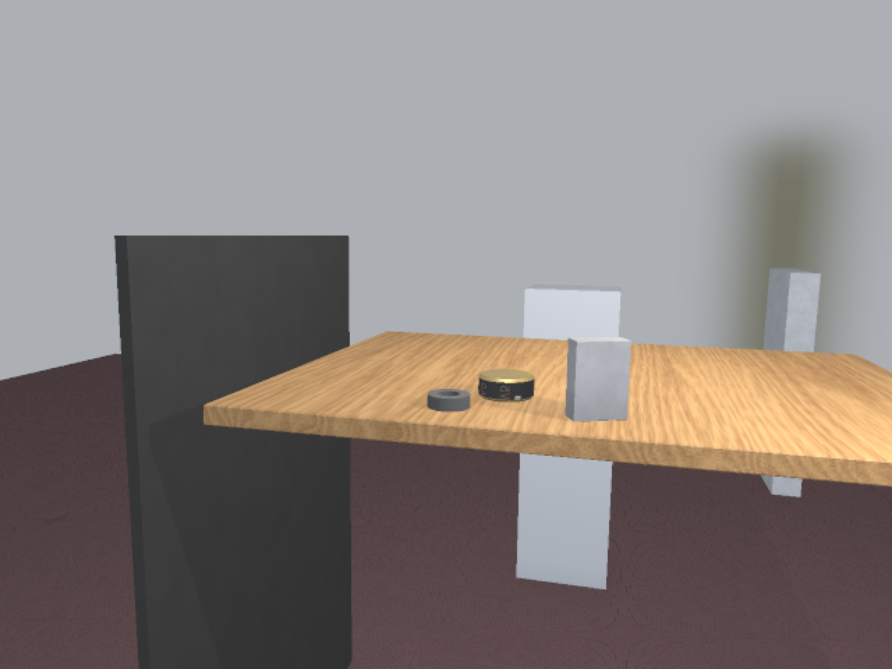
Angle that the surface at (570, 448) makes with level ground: 90 deg
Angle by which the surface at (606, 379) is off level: 90 deg
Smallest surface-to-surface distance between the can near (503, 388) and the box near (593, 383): 9 cm
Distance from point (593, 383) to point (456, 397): 19 cm
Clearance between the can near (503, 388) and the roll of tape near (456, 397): 4 cm
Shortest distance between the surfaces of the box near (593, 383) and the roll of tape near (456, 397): 13 cm
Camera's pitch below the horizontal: 8 deg
